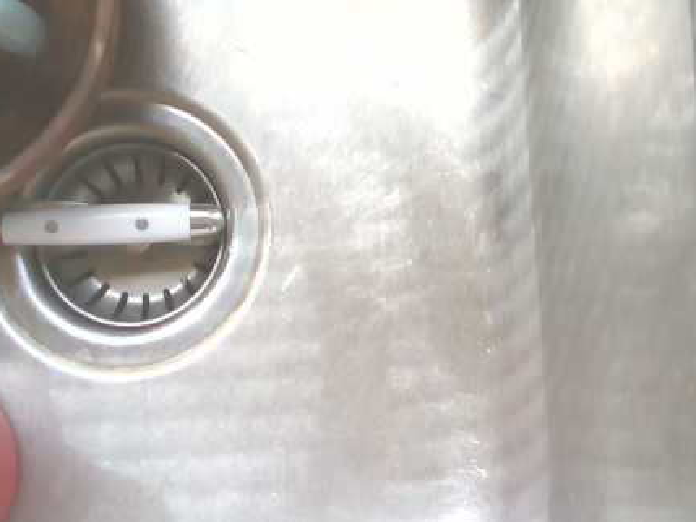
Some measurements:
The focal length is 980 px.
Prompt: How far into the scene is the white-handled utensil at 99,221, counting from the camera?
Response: 39.5 centimeters

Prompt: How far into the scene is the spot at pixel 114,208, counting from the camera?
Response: 39.7 centimeters

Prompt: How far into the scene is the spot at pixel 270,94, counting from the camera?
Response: 40.5 centimeters

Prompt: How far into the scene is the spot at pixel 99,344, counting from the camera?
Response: 40.5 centimeters

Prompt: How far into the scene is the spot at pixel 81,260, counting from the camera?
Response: 41.1 centimeters

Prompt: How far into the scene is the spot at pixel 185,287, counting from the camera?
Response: 40.9 centimeters

